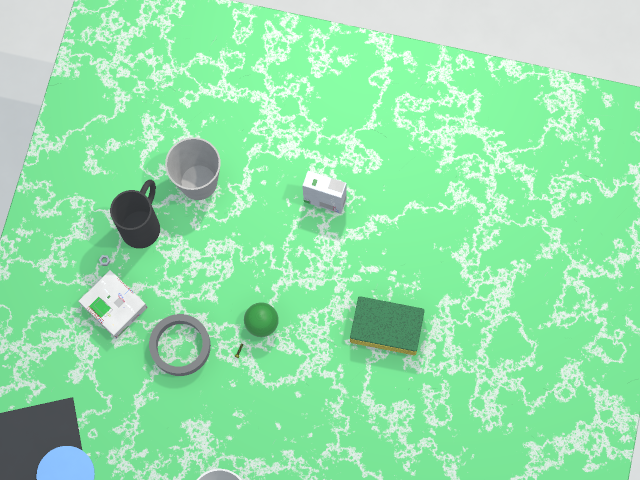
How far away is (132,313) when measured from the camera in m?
2.340

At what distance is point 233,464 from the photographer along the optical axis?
229.9 centimetres

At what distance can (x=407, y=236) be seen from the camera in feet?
7.869

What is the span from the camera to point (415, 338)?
91.01 inches

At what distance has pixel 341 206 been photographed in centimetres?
237.3

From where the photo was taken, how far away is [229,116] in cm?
246.2

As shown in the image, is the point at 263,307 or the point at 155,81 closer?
the point at 263,307

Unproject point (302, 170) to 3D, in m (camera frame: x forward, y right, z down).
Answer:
(2.433, -0.030, -0.118)

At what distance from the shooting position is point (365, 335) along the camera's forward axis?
2314 mm

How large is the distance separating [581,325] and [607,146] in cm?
31.6

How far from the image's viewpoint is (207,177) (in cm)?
242.8

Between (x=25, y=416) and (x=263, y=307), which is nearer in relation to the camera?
(x=25, y=416)

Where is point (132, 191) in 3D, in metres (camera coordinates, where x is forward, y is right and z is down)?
(2.310, -0.302, -0.078)

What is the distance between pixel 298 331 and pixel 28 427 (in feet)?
1.541

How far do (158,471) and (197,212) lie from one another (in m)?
0.437

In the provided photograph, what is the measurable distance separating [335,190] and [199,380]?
0.381 meters
